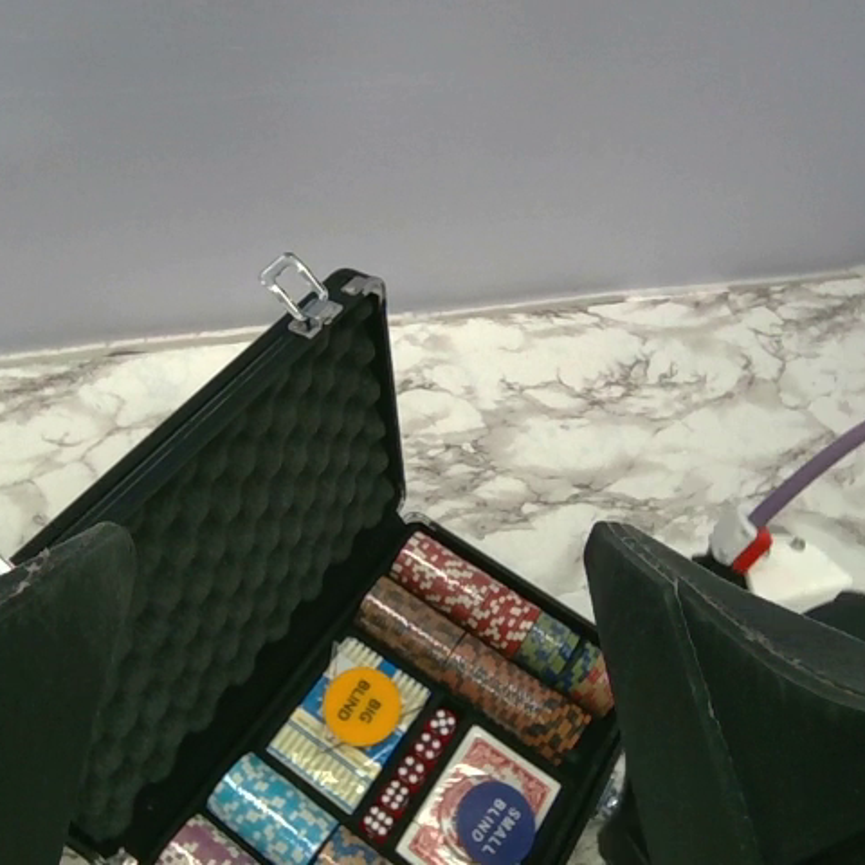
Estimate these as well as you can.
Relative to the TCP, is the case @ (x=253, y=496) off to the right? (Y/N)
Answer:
N.
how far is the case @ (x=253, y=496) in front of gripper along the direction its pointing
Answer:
Approximately 16.8 cm.
